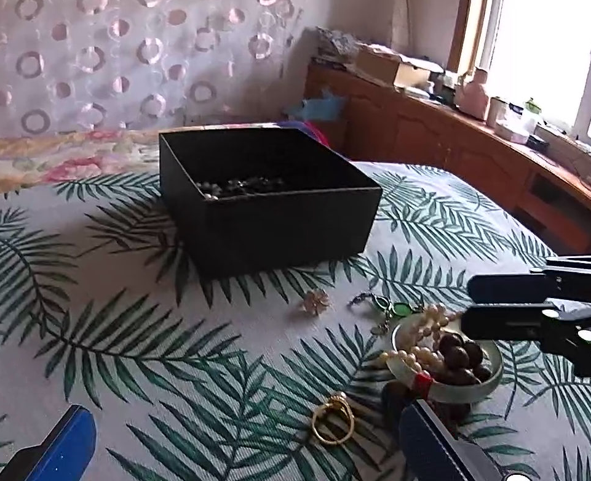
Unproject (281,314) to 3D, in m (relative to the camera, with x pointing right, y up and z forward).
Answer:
(-0.008, -0.042, 0.215)

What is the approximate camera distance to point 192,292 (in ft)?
0.707

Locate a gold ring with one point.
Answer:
(334, 423)

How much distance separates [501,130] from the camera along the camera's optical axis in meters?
1.323

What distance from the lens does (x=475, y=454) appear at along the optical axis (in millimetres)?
74

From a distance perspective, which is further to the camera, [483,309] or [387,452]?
[483,309]

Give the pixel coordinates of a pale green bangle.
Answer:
[459, 389]

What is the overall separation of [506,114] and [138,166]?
1465mm

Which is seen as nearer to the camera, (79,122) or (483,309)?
(483,309)

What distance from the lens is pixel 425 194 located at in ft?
1.393

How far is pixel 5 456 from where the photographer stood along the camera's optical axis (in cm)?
10.4

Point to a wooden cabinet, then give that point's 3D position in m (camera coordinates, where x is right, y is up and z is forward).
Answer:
(465,127), at (0.685, 0.469, 1.373)

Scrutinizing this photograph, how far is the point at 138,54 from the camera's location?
1685mm

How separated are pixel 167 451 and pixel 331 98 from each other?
1986 millimetres

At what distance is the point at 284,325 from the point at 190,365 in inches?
2.33

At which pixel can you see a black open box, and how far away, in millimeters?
(268,201), 213 millimeters

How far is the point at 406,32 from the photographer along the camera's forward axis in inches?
75.58

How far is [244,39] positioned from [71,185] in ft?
6.314

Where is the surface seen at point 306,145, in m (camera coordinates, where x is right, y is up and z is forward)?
(0.011, 0.083, 0.325)

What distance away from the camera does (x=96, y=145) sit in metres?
1.141

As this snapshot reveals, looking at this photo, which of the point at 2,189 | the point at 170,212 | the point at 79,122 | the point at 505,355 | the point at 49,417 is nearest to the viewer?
the point at 49,417

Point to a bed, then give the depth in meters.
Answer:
(126,374), 0.159 meters
